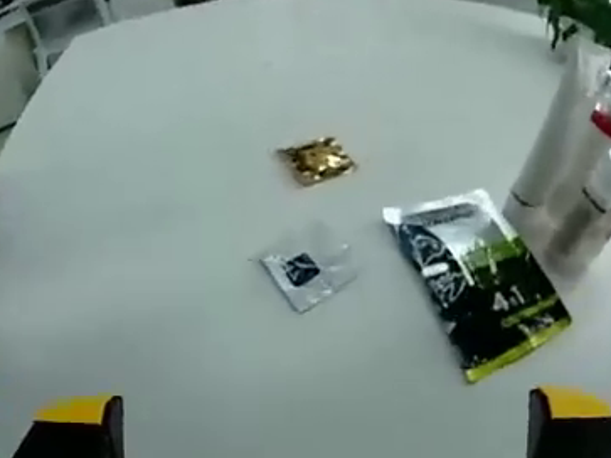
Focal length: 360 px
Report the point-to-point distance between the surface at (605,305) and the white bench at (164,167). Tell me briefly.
The distance is about 0.461 m.
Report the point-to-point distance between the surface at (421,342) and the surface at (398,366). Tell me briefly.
The distance is about 0.025 m.
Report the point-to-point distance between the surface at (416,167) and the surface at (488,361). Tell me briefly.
The distance is about 0.209 m.
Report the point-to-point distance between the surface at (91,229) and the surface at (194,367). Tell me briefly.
The distance is about 0.175 m.
